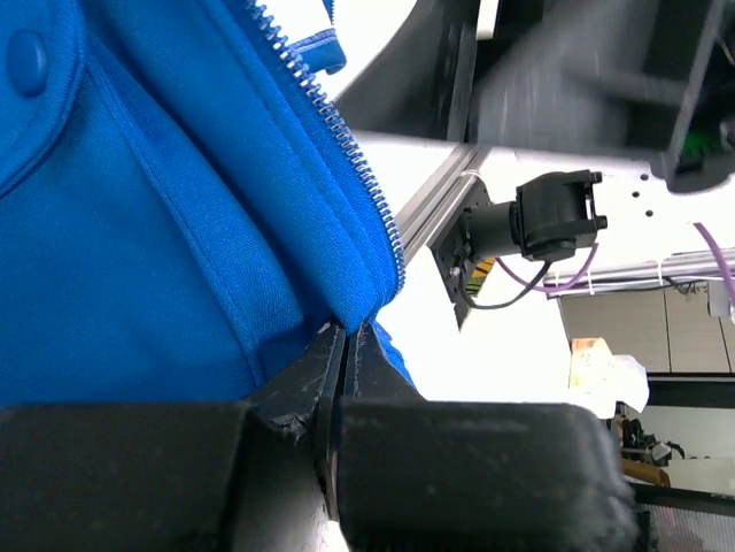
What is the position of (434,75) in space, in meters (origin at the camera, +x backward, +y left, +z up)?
(-0.184, -0.027, 0.084)

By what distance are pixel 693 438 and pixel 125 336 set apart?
4.13 metres

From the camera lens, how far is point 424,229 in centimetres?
48.3

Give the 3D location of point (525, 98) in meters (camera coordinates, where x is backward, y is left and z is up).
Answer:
(-0.119, -0.042, 0.048)

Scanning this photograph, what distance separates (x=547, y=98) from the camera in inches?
4.88

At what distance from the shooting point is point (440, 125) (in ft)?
0.64

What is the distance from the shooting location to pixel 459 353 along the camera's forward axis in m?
0.51

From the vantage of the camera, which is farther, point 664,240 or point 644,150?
point 664,240

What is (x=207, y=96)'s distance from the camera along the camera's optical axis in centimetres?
13.0

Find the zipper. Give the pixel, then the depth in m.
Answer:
(362, 171), 0.130 m

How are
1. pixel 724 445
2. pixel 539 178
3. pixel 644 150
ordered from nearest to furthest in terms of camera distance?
pixel 644 150
pixel 539 178
pixel 724 445

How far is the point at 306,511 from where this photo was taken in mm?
68

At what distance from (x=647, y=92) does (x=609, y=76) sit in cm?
1.8

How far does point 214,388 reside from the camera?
0.511 feet

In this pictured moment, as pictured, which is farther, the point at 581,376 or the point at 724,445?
the point at 724,445

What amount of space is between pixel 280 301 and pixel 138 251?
1.93 inches

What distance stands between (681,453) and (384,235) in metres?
4.19

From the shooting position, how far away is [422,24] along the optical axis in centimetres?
17.3
